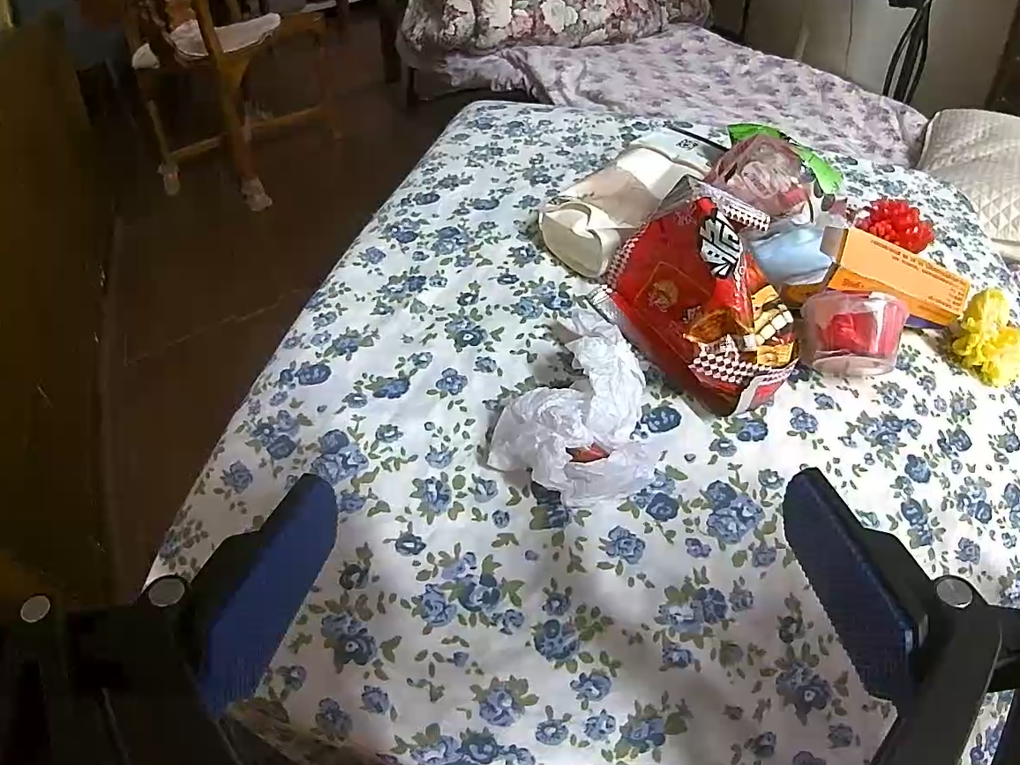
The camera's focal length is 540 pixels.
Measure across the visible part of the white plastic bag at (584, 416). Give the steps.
True size ~ 5.2 cm
Edges: (541, 388), (655, 462)
Apparent size = sqrt((655 - 541)**2 + (462 - 388)**2) = 136 px
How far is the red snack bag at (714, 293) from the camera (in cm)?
25.5
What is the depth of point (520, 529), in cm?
19.6
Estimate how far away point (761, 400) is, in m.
0.23
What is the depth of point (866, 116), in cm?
101.0
